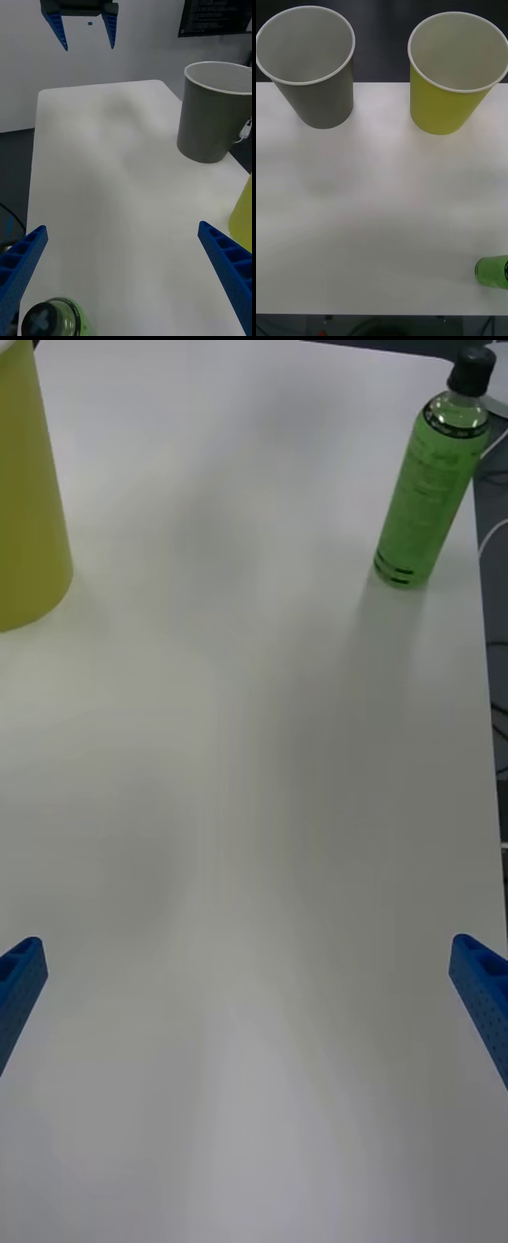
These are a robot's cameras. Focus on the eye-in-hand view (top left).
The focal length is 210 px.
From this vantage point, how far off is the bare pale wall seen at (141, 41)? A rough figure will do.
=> 171 centimetres.
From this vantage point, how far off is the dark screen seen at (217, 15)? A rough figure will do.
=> 142 centimetres.
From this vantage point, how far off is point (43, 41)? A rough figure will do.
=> 150 centimetres.
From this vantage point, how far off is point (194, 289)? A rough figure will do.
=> 37 centimetres.
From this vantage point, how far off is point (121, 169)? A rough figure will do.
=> 59 centimetres.
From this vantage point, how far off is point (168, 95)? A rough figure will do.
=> 94 centimetres.
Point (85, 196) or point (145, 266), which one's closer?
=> Point (145, 266).
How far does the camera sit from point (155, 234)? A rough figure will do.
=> 45 centimetres.
